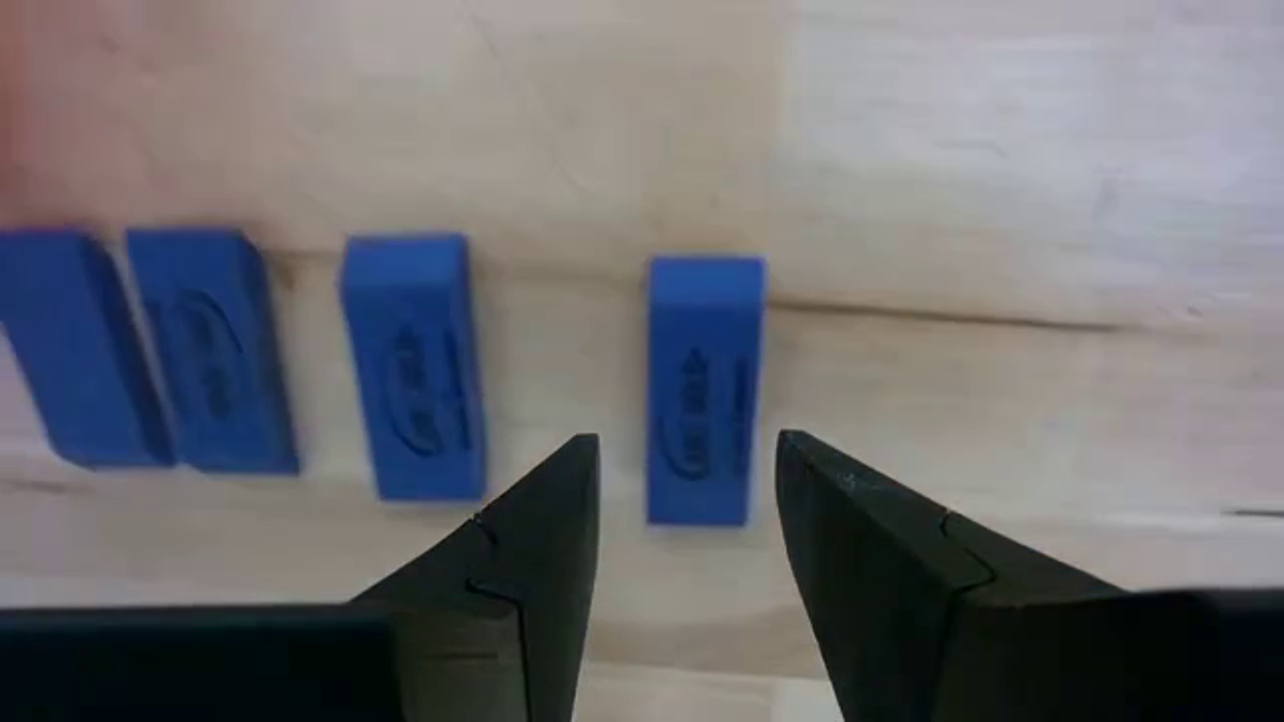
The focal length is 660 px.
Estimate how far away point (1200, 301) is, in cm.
11.0
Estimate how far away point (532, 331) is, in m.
0.12
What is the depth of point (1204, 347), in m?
0.11
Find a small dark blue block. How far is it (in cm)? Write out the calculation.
Position in the image: (197, 263)
Edge pixels: (160, 360), (275, 339)
Size in the image = sqrt((275 - 160)^2 + (360 - 339)^2) = 117 px
Real size ≈ 2.1 cm
Distance = focal length * real size / size in the image = 660 * 2.1 / 117 = 11.8 cm
